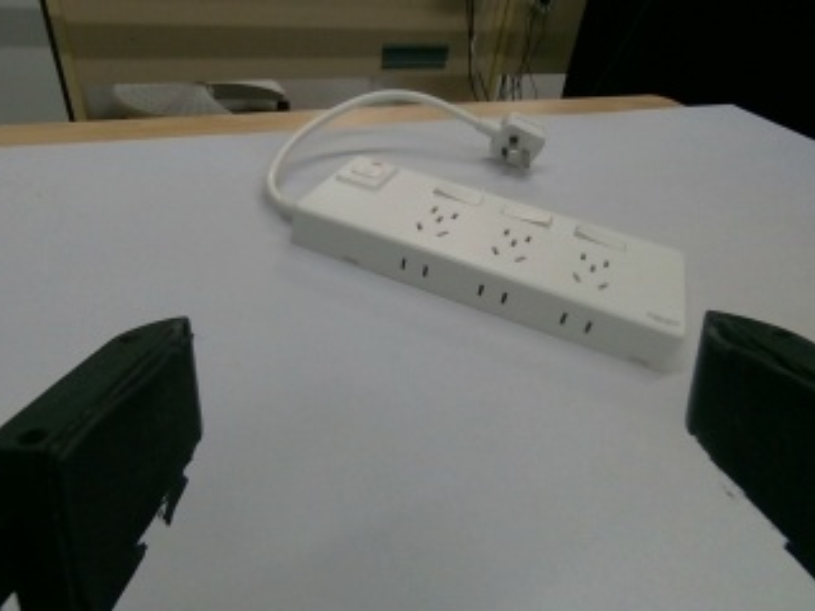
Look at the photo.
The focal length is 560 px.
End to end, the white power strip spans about 8.3 inches.
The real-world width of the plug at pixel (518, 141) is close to 1.4 inches.
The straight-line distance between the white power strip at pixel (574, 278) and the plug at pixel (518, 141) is 7.1 inches.
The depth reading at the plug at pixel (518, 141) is 16.7 inches.
